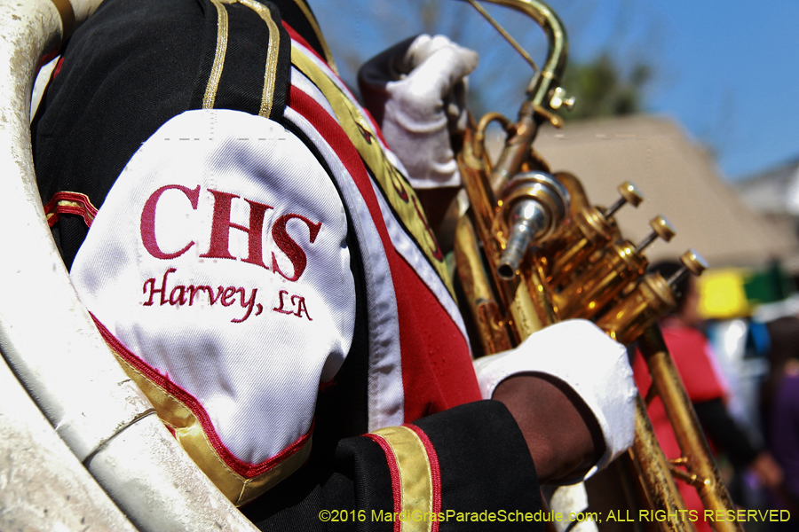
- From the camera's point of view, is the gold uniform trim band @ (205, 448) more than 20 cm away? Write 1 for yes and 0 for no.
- 1
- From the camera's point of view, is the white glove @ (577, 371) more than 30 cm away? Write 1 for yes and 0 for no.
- 1
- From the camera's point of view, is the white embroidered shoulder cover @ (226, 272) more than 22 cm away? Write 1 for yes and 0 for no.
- 1
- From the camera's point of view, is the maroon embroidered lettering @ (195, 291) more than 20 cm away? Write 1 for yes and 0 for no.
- 1
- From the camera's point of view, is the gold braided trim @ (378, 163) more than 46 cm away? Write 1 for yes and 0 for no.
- 1
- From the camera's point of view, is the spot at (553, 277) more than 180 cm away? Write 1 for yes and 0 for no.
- 0
